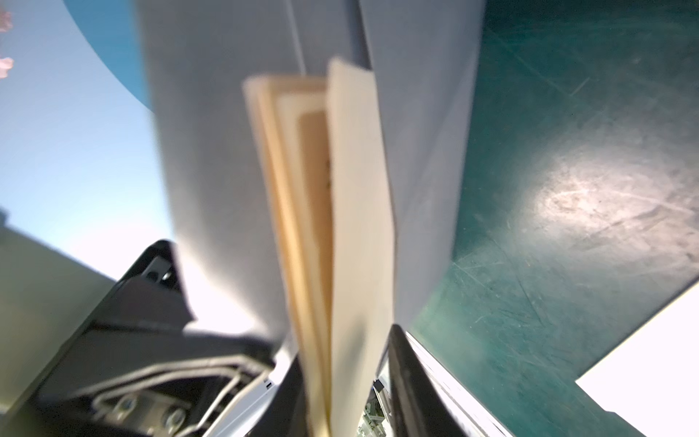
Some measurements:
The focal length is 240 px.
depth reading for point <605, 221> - 0.115m.
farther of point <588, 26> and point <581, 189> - Point <581, 189>.
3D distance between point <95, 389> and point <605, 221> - 0.210m.
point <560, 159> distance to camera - 0.119m.
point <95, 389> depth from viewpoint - 0.078m.
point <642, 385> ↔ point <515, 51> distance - 0.182m.
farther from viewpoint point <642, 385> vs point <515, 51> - Point <642, 385>.
